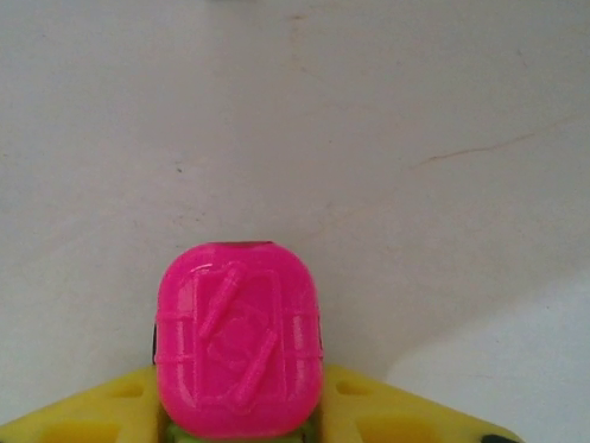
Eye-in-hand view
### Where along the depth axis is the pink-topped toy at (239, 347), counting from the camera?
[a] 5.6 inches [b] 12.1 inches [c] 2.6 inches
[c] 2.6 inches

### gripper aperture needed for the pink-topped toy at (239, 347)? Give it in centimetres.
2.4 centimetres

